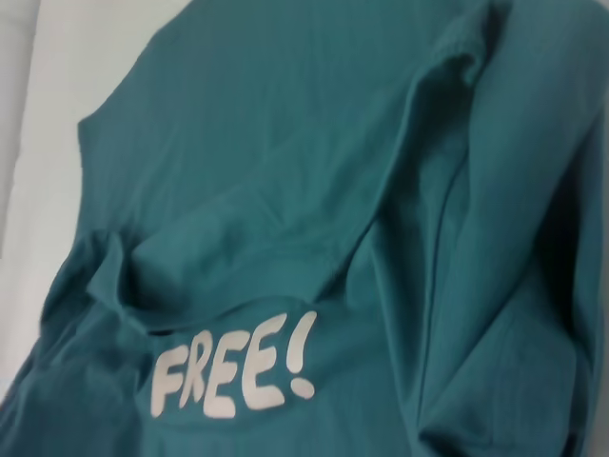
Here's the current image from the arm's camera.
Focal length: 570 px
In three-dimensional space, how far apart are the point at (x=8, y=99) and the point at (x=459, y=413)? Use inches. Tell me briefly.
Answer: That's roughly 35.1 inches.
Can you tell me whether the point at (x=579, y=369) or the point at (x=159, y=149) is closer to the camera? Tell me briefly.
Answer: Should be the point at (x=579, y=369).
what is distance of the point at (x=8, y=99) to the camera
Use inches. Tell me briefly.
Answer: The camera is 35.4 inches from the point at (x=8, y=99).
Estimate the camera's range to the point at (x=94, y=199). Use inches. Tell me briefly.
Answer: The point at (x=94, y=199) sits about 22.9 inches away.
